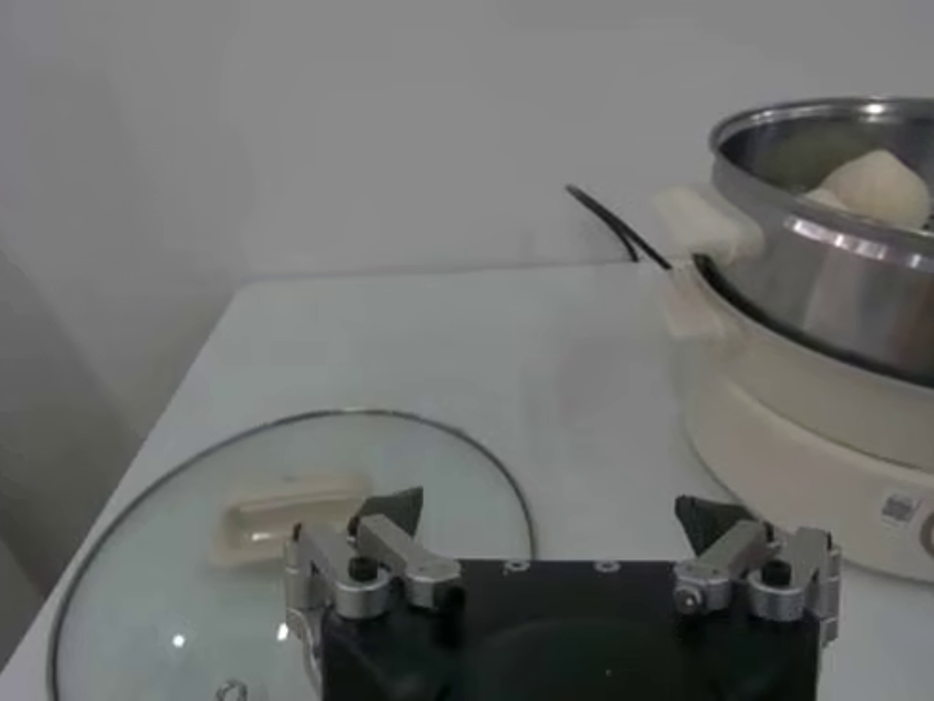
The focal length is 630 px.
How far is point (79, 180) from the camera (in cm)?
62.0
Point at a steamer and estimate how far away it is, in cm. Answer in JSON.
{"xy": [915, 288], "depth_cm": 29.7}
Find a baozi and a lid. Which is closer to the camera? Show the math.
Baozi: at (875, 185), depth ≈ 42.2 cm
Lid: at (269, 541), depth ≈ 36.2 cm
Comparison: 36.2 < 42.2
Closer: lid
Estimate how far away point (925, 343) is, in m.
0.305
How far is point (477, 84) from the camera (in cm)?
61.5
